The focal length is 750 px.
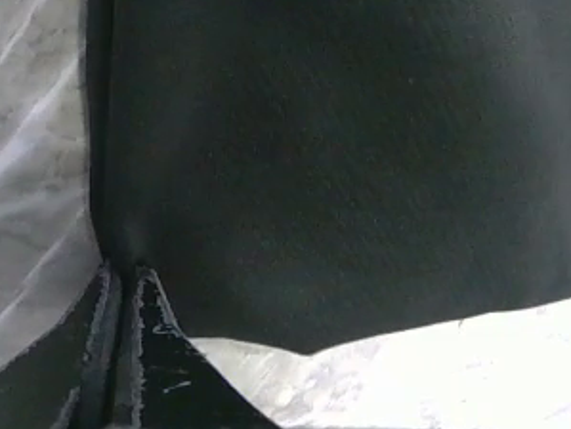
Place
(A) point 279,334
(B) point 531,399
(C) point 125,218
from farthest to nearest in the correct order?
1. (B) point 531,399
2. (A) point 279,334
3. (C) point 125,218

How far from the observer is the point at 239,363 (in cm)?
18.1

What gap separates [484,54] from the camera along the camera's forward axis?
155mm

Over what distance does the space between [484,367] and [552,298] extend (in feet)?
0.110

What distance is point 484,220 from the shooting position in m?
0.181

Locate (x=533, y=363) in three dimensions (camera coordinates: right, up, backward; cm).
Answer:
(7.9, -4.8, -25.8)

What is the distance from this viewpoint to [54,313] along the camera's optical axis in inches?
5.73

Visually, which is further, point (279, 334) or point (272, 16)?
point (279, 334)

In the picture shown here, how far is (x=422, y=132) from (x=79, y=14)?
75 millimetres

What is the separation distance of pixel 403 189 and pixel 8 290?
85mm

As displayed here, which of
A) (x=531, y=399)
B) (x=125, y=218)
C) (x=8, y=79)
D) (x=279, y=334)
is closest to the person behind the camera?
(x=8, y=79)

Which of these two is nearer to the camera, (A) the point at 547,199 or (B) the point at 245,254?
(B) the point at 245,254

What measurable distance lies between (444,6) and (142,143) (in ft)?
0.204

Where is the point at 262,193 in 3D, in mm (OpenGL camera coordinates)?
(-5, 4, -152)

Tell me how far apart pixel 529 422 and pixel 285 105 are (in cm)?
17.8

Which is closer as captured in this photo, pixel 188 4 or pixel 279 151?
pixel 188 4

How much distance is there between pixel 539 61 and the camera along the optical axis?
0.548 feet

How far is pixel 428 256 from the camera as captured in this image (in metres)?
0.180

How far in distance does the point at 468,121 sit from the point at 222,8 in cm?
6.0

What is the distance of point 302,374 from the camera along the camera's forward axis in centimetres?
19.6

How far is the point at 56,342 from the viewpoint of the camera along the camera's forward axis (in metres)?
0.098

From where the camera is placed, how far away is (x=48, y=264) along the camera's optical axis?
140mm

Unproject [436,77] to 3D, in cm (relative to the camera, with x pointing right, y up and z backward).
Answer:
(2.9, 2.7, -15.4)
